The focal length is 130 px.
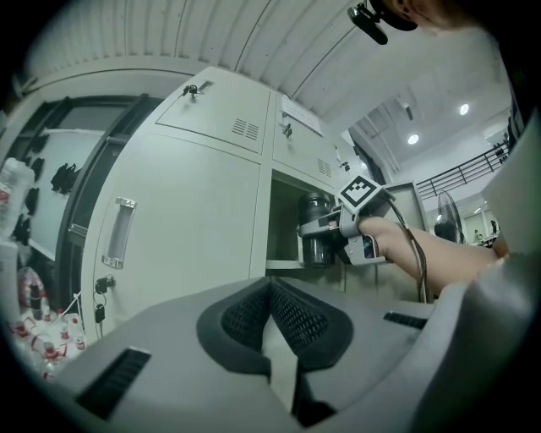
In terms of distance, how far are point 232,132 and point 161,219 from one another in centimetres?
23.4

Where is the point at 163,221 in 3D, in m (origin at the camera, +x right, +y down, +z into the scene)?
(-0.160, 0.008, 0.159)

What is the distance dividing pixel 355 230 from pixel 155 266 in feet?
1.02

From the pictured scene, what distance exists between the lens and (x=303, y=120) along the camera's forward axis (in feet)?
1.40

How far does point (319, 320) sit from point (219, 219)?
192mm

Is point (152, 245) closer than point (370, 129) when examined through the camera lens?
Yes

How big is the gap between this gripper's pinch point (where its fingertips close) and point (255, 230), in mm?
129

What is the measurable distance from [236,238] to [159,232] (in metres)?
0.12

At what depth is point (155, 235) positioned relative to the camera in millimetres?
149

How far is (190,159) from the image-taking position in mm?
198

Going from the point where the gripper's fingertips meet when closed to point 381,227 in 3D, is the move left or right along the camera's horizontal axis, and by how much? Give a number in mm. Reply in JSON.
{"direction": "right", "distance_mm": 177}

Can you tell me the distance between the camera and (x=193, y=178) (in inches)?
7.66

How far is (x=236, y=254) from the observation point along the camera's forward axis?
20.3cm

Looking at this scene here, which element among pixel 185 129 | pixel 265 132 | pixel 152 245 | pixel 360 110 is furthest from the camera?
pixel 360 110

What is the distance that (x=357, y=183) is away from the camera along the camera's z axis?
0.665ft

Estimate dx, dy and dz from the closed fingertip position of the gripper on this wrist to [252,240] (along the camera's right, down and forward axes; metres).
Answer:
(-0.040, -0.010, 0.114)

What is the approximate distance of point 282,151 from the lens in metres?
0.32

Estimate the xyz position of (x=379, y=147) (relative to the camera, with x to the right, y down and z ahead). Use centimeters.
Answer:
(270.4, -170.0, 233.8)

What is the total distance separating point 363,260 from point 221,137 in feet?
1.16

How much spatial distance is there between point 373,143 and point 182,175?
3727 millimetres

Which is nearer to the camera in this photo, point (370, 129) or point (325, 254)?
point (325, 254)

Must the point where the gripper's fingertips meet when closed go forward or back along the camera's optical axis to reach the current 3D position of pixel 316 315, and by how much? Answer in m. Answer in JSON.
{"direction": "back", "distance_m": 0.052}

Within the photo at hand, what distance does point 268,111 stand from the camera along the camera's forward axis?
0.34m

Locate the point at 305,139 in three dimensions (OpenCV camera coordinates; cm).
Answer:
(12.3, -26.8, 39.4)

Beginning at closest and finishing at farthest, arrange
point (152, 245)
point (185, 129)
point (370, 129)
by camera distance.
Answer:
point (152, 245)
point (185, 129)
point (370, 129)

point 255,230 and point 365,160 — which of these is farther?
point 365,160

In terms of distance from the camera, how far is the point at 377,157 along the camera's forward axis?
8.200 feet
